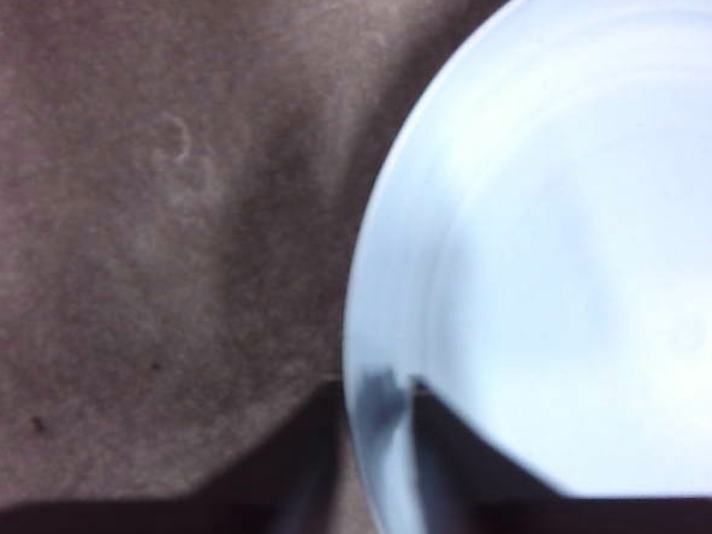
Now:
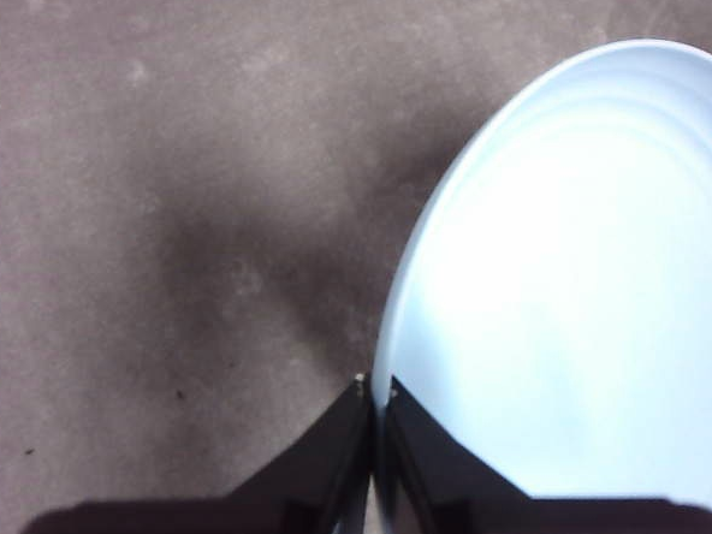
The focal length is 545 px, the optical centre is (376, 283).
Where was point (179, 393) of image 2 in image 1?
[42, 416]
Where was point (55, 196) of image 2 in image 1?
out of view
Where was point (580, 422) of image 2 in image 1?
out of view
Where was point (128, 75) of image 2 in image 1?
out of view
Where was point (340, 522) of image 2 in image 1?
on the gripper
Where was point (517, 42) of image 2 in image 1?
out of view
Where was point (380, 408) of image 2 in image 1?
on the gripper
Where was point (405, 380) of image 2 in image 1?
moved
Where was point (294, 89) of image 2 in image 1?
out of view
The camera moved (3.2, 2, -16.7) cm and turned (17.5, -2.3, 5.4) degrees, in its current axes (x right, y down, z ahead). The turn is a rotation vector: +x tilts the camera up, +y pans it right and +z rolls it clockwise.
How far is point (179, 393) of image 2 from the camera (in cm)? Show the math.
Same point in image 1: (42, 416)
Lens distortion: small
With the camera's turn undone = (42, 416) rotated by (-17.5, 2.3, -5.4) degrees = (50, 643)
Disparity in y = 643 − 393 = 250 px
Pixels from centre = 643 − 283 = 360 px
Depth = (focal length × move down − pixels from centre × move ahead) / disparity = (545 × 2 − 360 × (-16.7)) / 250 = (1090 − (-6012)) / 250 = 7102 / 250 = 28.4 cm
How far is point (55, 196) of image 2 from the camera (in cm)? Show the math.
Same point in image 1: out of view, so can't triangulate
Depth by eye ≈ 31.0 cm
